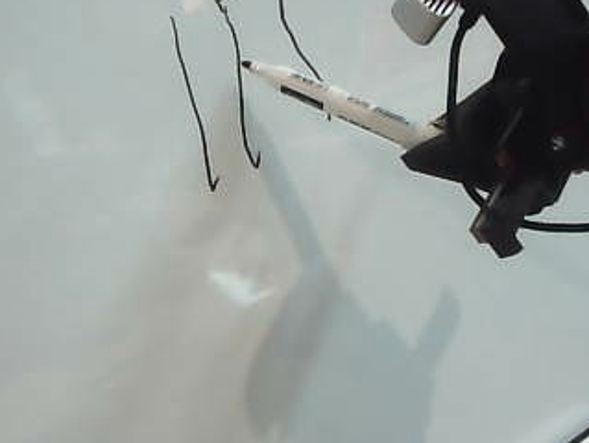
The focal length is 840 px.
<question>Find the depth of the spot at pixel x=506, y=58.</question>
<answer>37.5 cm.</answer>
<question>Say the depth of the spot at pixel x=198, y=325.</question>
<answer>50.7 cm.</answer>
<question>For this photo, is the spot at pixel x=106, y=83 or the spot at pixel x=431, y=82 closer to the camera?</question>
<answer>The spot at pixel x=106, y=83.</answer>
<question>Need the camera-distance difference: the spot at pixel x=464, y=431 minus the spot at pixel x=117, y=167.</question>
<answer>14.6 cm.</answer>
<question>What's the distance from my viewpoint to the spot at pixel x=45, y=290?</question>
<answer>45.9 cm.</answer>
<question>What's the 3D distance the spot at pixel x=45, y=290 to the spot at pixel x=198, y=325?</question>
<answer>9.8 cm.</answer>
